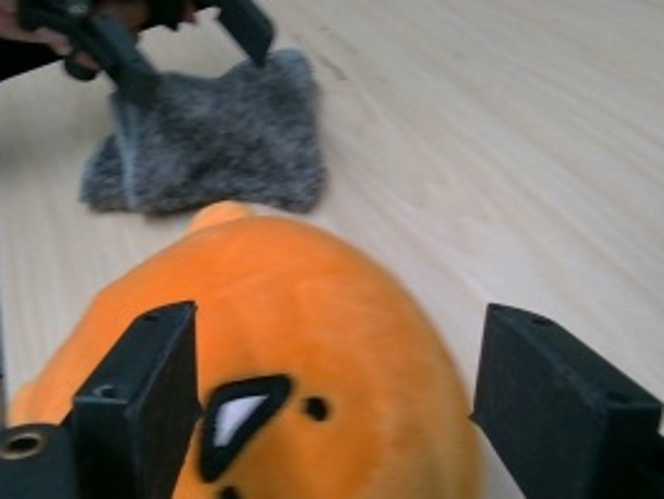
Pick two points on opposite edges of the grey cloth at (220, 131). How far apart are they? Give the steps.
Physical span ≈ 12.1 cm
Edges: (119, 131), (316, 131)
Span in the image = 316 - 119 = 197 px
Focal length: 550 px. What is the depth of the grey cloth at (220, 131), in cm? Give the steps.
Depth = focal length × physical span / span in the image = 550 × 12.1 / 197 = 33.8 cm
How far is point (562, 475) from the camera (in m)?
0.08
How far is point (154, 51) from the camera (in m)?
0.47
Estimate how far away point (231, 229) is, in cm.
16.8
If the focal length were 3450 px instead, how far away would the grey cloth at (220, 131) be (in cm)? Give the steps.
Depth = focal length × physical span / span in the image = 3450 × 12.1 / 197 = 211.9 cm
